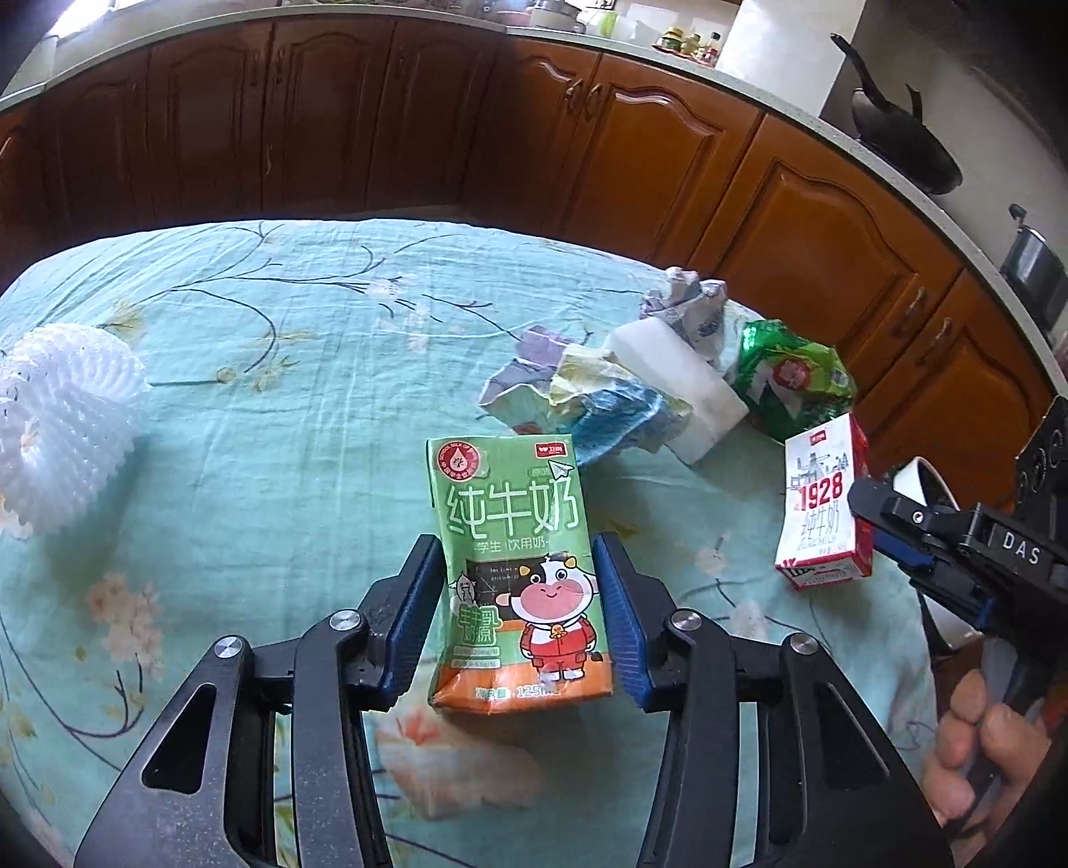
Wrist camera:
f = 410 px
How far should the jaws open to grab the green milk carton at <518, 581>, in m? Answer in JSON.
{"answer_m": 0.040}
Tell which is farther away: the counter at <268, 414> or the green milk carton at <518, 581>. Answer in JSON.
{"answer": "counter"}
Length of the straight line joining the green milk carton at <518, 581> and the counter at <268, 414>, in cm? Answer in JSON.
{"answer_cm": 12.4}
